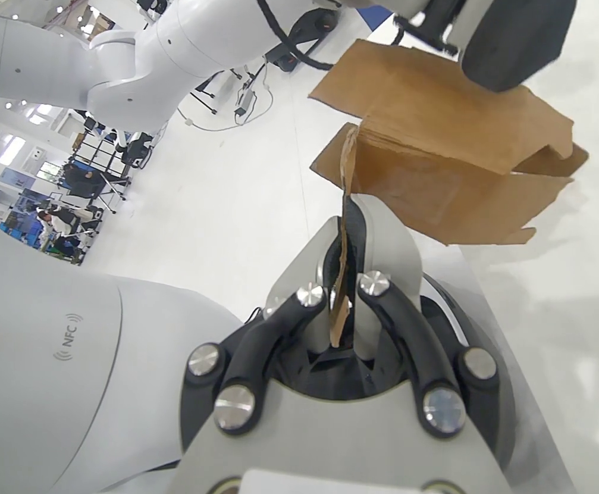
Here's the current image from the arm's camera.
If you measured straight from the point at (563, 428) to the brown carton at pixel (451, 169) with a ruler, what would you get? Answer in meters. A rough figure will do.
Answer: About 0.22 meters, straight-line.
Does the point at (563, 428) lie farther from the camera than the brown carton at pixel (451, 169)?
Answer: Yes
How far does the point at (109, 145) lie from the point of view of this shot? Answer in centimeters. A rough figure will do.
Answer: The depth is 443 centimeters.
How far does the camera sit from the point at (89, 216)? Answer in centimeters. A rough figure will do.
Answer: About 473 centimeters from the camera.
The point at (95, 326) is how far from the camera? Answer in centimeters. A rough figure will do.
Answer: I'd say 27 centimeters.
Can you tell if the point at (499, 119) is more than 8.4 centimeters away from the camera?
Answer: Yes
